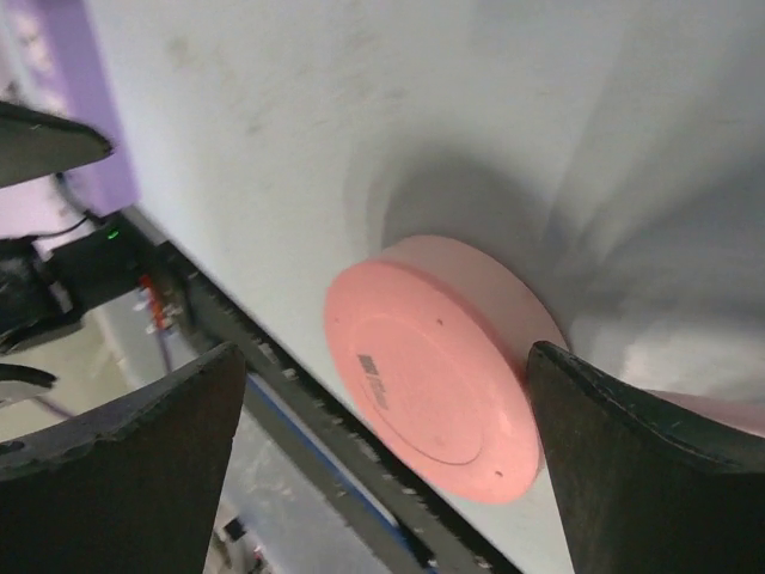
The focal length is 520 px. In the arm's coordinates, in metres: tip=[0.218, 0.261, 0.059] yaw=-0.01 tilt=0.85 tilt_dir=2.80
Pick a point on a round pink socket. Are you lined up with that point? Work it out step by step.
Round pink socket: at (436, 319)
Going straight down, the gripper lands at: (433, 317)
Offset right in the picture ≈ 0.001 m
Offset up in the picture ≈ -0.001 m
Picture right, in the arm's axes = (cos(yaw), sin(yaw)) = (cos(-0.01), sin(-0.01)) = (1.000, -0.010)
Picture up, in the arm's axes = (-sin(yaw), cos(yaw)) = (0.010, 1.000)
Move = offset right · picture right + offset up · picture up = 0.001 · (1.000, -0.010) + (-0.001) · (0.010, 1.000) = (0.001, -0.001) m
Target = tip + move = (0.218, 0.261) + (0.001, -0.001) = (0.219, 0.260) m
Length of the move = √(0.001² + (-0.001)²) = 0.001 m
Lined up (within 0.02 m)? 0.001 < 0.02, so yes
